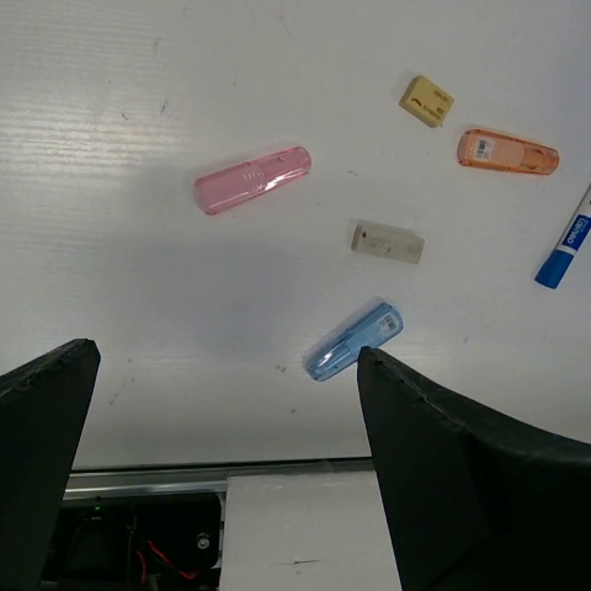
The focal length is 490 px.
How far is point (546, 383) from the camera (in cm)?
44.1
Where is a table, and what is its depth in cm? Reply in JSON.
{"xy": [36, 148], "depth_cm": 31.5}
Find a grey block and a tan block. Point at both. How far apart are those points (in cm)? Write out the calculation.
Grey block: pixel (388, 241), depth ≈ 36.6 cm
Tan block: pixel (427, 101), depth ≈ 34.4 cm
Gap across the image ≈ 10.0 cm
Depth gap = 36.6 − 34.4 = 2.2 cm
Straight-line distance = √(gap across the image² + depth gap²) = √(10.0² + 2.2²) = 10.2 cm
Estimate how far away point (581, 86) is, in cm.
37.5
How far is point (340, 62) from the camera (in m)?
0.34
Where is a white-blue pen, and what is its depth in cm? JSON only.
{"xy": [589, 209], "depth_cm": 40.0}
